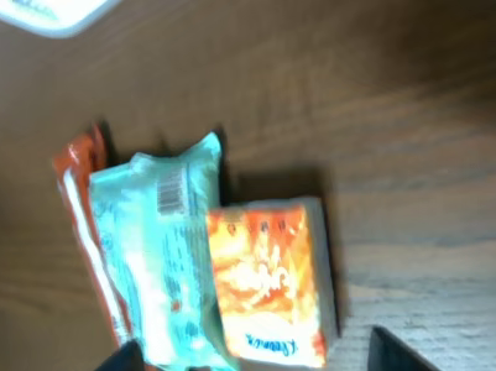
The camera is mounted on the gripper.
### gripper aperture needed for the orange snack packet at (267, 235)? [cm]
5.3 cm

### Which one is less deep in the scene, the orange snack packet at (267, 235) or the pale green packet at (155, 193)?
the orange snack packet

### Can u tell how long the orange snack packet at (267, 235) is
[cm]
7.5 cm

